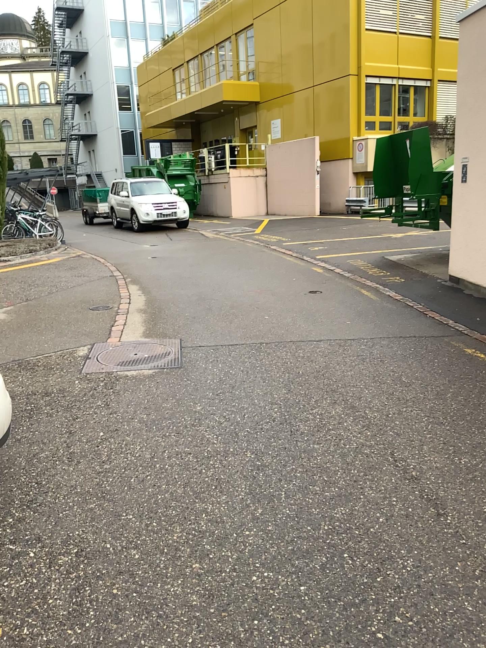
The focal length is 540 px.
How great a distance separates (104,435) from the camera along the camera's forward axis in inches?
132

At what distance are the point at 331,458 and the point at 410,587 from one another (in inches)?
39.6

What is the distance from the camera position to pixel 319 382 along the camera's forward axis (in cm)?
414

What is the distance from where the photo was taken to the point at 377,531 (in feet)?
7.93

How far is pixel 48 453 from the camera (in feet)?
10.3

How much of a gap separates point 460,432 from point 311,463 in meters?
1.03

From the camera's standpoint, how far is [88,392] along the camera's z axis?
403 centimetres

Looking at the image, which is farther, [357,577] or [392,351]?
[392,351]

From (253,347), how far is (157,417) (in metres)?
1.52

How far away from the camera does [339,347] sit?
4.88m

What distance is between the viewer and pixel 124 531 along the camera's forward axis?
2.45 meters

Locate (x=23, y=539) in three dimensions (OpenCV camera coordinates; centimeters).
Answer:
(-98, 100, 241)

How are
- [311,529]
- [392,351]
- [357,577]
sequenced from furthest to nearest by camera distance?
1. [392,351]
2. [311,529]
3. [357,577]

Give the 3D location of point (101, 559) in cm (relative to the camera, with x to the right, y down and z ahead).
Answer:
(-59, 103, 228)

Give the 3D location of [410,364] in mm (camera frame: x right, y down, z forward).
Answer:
(1416, 401, 4531)

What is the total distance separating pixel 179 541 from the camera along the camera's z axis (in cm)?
238

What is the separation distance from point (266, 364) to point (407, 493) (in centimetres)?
196

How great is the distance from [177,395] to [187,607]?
6.62 feet

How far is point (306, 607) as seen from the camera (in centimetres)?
201

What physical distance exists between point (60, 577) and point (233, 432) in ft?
4.63

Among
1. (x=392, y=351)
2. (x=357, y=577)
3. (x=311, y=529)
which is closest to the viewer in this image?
(x=357, y=577)

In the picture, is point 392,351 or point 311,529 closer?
point 311,529
